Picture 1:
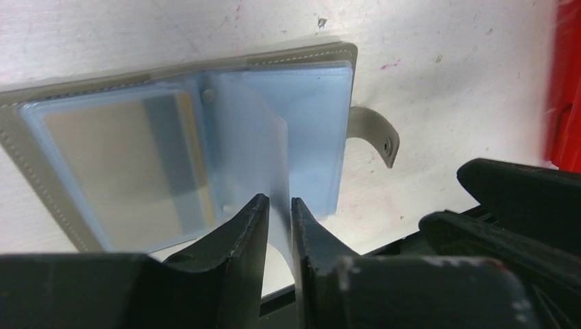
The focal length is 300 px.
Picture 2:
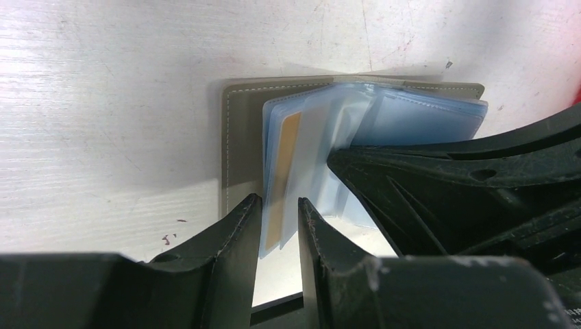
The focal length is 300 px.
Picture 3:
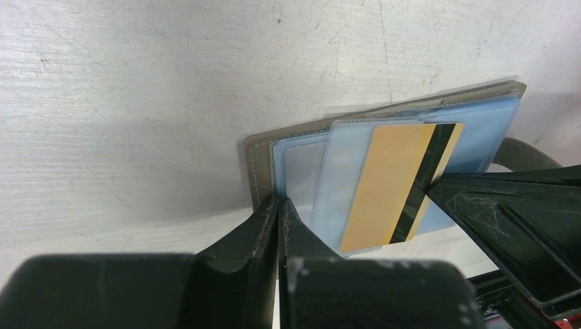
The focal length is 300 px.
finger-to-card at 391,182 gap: 63mm
